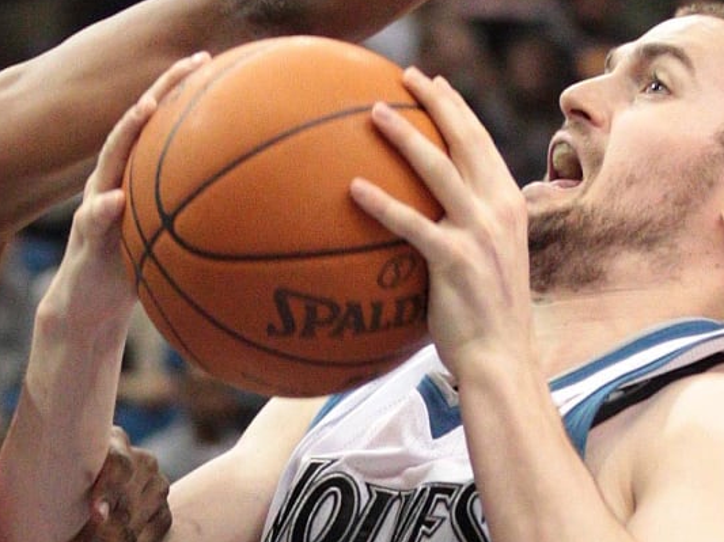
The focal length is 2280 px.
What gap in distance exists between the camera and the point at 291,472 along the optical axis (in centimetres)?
336

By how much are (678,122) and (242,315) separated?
847 mm

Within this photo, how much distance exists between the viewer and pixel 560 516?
2.58 meters

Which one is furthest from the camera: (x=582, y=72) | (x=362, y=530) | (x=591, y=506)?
(x=582, y=72)

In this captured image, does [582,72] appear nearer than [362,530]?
No

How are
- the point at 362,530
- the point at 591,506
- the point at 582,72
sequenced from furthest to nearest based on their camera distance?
the point at 582,72
the point at 362,530
the point at 591,506

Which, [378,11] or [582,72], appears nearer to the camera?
[378,11]

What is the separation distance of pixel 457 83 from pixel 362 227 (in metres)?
8.92

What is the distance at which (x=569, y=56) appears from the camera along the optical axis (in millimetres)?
12772

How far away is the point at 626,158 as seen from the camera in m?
3.23

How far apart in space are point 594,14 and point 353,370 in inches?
421

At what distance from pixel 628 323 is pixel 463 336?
618mm

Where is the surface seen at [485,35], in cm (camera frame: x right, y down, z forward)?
(73, -138, 1343)

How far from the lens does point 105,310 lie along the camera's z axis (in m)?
3.14

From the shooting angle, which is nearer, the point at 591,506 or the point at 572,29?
the point at 591,506

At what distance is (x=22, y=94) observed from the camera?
116 inches

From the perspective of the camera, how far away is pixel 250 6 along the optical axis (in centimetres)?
294

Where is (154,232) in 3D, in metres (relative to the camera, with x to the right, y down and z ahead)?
(-0.25, -0.05, 2.74)

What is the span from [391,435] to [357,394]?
22cm

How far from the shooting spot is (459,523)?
299 centimetres

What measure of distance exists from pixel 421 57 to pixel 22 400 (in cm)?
876

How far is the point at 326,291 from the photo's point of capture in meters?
2.66

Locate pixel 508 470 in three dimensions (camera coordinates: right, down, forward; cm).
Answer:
(17, 23, 262)
